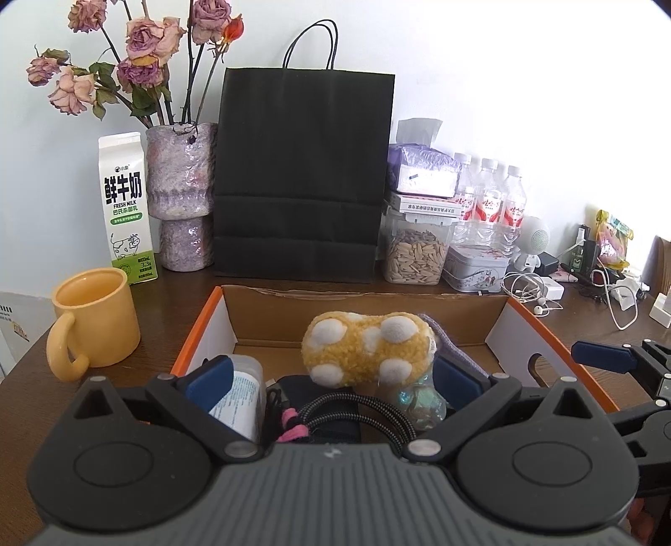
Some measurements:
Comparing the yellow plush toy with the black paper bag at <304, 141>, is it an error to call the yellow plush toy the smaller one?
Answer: No.
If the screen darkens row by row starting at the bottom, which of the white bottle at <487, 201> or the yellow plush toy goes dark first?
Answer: The yellow plush toy.
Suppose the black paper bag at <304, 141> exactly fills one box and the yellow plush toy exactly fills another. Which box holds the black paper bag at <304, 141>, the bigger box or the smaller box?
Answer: The bigger box.
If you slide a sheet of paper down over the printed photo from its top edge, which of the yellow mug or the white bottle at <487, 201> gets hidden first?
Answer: The white bottle.
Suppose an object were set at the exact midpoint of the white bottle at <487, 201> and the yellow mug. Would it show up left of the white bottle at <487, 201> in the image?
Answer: Yes.
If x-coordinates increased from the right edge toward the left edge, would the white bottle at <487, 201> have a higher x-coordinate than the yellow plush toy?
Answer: No.
